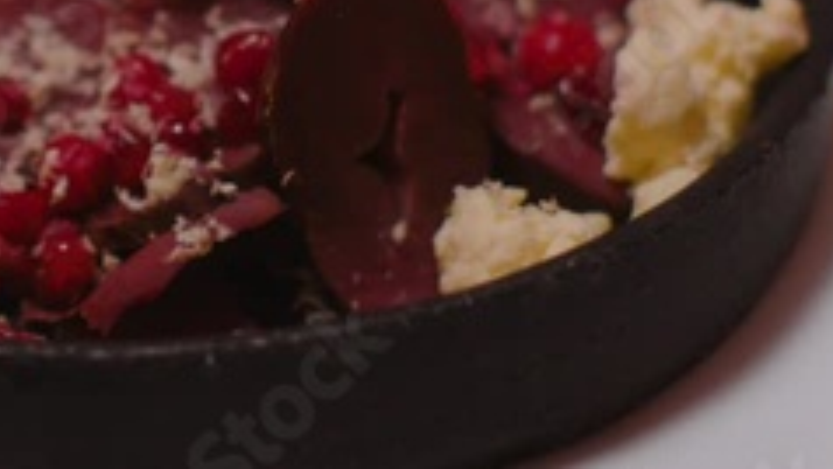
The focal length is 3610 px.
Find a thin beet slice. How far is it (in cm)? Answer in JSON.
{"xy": [376, 127], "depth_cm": 49.0}
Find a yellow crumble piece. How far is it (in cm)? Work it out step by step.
Position in the image: (505, 236)
Opposite edges: (435, 246), (610, 218)
Span in the image = sqrt((610 - 435)^2 + (246 - 218)^2) = 177 px
True span: about 2.4 cm
Distance = focal length * true span / span in the image = 3610 * 2.4 / 177 = 48.9 cm
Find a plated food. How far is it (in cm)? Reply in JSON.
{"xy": [194, 71], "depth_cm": 49.6}
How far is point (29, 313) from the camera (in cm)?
48.1
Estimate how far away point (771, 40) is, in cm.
50.7
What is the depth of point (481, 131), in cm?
49.7
